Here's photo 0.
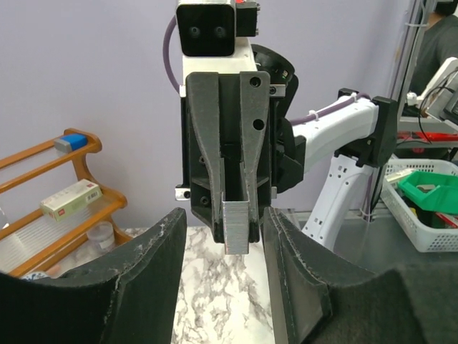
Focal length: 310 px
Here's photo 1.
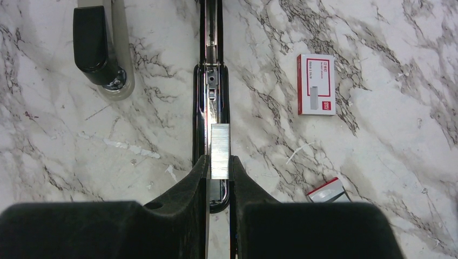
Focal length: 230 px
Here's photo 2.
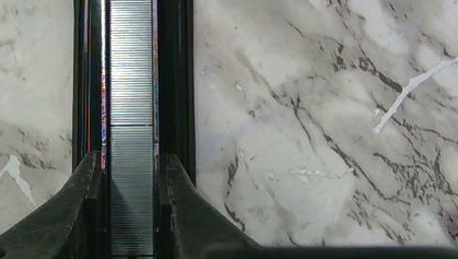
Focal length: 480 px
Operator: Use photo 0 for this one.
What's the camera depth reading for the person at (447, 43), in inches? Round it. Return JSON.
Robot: {"value_in": 51}
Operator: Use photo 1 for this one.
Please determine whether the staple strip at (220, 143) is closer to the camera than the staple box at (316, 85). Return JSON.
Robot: {"value": true}
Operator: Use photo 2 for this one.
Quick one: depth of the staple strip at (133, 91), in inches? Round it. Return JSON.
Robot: {"value_in": 5}
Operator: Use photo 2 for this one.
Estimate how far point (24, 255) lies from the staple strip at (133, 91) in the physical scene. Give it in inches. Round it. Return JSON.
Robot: {"value_in": 3}
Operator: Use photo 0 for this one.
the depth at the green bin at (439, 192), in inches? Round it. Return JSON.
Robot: {"value_in": 32}
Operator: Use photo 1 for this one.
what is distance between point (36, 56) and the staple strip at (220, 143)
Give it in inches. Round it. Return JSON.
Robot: {"value_in": 9}
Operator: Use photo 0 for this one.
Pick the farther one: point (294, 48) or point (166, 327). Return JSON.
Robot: {"value": "point (294, 48)"}
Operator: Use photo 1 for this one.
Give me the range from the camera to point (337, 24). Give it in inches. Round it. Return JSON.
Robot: {"value_in": 11}
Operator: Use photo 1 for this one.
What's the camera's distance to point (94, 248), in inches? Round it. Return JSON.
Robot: {"value_in": 1}
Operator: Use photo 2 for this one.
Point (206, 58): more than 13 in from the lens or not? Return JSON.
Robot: {"value": false}
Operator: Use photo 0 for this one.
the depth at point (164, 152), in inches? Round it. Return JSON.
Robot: {"value_in": 32}
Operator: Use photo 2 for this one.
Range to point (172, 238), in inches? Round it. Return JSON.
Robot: {"value_in": 3}
